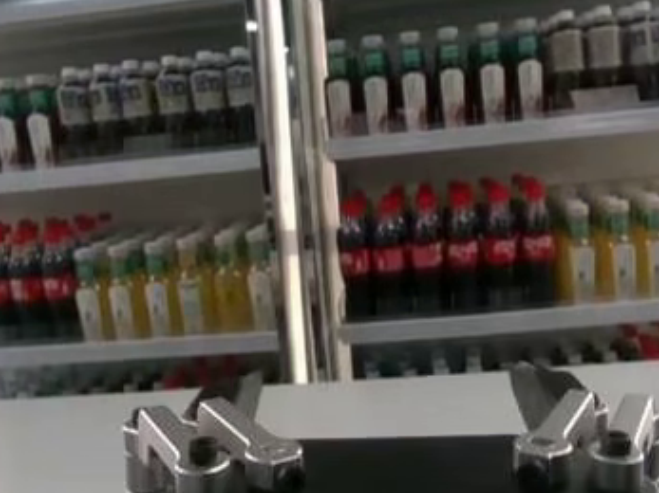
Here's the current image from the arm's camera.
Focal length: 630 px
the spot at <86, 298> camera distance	51.9 inches.
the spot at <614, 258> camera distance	44.6 inches.
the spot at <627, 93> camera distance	45.1 inches.
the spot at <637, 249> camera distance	44.7 inches.
